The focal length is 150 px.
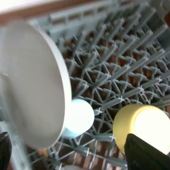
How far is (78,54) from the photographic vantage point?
40.6cm

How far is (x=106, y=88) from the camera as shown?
405 millimetres

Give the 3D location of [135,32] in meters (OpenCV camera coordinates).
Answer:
(0.153, -0.161, 0.486)

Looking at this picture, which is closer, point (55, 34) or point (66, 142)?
point (66, 142)

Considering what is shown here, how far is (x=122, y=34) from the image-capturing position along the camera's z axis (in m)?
0.46

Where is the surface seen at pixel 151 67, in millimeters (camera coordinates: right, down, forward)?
(190, -51, 465)

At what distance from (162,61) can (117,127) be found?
0.28m

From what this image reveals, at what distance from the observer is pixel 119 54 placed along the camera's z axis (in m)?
0.44

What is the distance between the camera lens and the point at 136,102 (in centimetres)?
40.6

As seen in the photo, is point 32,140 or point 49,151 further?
point 49,151

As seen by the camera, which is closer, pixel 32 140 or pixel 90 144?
pixel 32 140

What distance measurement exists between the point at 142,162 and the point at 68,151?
10.89 inches

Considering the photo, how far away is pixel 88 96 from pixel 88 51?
0.415ft

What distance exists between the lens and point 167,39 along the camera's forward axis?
48.6cm

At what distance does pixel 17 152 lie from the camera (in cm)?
22.4

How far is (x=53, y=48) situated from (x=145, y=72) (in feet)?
1.15

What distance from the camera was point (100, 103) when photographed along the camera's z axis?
0.38 m
